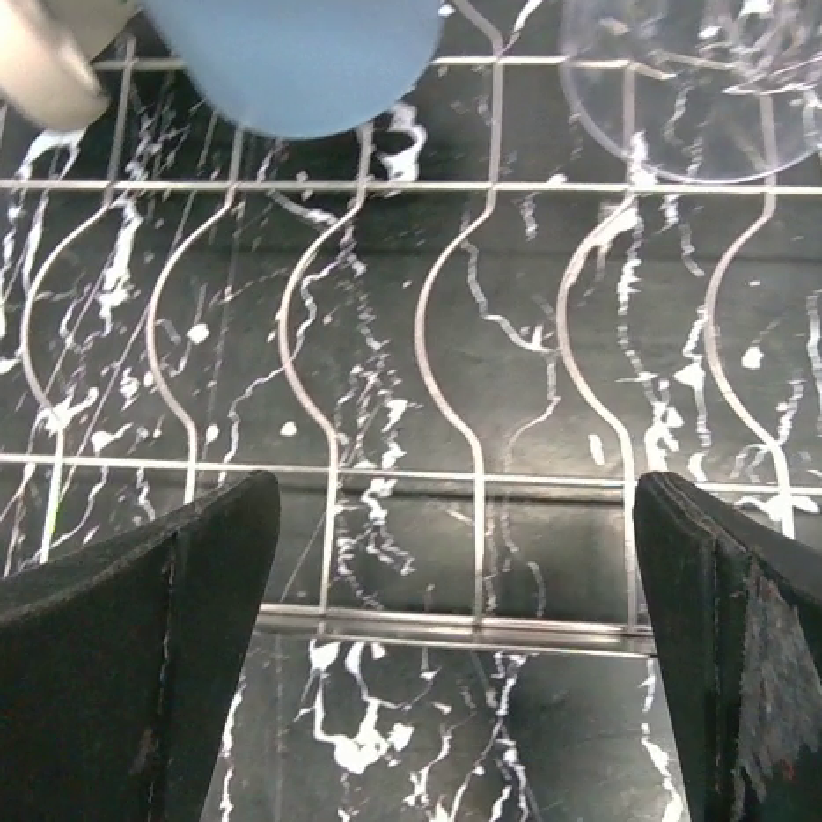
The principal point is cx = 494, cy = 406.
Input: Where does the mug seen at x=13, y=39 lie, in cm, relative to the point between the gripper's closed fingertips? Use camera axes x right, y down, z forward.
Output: (-9.8, -9.7, 0.1)
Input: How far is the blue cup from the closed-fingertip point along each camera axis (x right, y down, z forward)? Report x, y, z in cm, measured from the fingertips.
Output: (-4.3, -10.8, 3.1)
